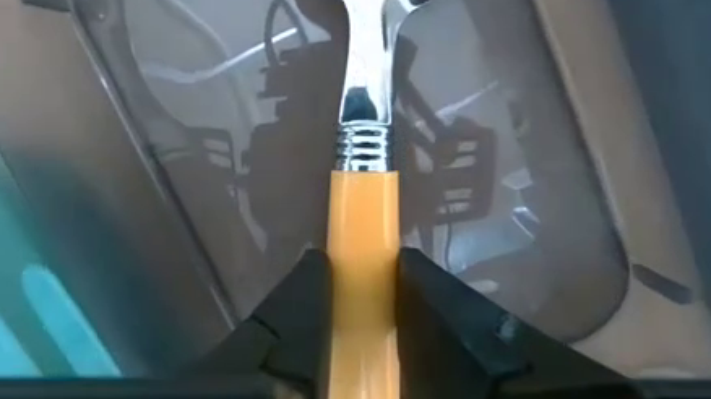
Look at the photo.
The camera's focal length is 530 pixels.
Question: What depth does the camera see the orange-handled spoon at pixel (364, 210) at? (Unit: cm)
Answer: 10.0 cm

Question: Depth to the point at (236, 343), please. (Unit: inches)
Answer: 2.6 in

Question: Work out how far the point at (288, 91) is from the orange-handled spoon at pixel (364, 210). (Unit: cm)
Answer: 6.6 cm

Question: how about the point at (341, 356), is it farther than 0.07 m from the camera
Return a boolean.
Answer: True

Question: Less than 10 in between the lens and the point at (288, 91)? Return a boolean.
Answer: True

